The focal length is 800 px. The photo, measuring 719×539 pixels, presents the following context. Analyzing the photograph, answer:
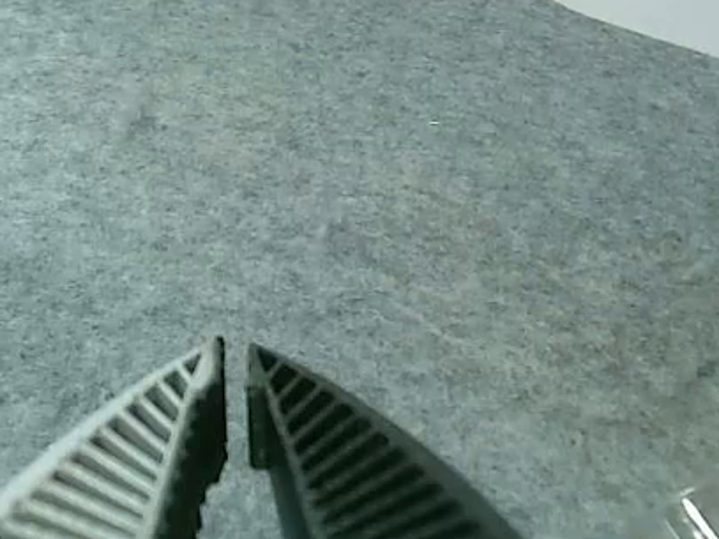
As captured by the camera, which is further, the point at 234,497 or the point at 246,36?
the point at 246,36

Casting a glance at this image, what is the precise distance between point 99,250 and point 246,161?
3.36 inches

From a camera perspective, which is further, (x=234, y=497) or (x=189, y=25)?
(x=189, y=25)

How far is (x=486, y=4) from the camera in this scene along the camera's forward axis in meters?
0.485

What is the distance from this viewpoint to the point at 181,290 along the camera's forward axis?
308 mm

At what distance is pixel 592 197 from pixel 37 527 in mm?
342

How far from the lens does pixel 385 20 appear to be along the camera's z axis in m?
0.461

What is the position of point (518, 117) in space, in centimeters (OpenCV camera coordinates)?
(8.3, -8.0, 41.9)

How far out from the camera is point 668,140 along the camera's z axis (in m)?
0.426

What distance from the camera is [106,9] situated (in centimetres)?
43.4

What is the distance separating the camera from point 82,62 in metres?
0.397

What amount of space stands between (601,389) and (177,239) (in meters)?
0.177

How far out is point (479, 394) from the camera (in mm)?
300

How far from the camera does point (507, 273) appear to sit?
34.8 cm

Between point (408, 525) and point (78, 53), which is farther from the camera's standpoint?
point (78, 53)

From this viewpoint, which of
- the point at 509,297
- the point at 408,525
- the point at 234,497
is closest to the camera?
the point at 408,525

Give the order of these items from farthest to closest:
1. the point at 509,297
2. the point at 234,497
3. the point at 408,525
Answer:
1. the point at 509,297
2. the point at 234,497
3. the point at 408,525

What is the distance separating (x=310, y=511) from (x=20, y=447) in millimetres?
183

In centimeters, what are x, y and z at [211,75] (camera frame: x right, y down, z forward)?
(-7.7, -10.1, 40.7)

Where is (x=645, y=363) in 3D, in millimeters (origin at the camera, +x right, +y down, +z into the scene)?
(112, 36, 324)

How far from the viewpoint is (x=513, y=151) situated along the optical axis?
0.402 m

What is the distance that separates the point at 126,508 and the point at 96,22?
390mm

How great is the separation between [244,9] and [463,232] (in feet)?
0.645
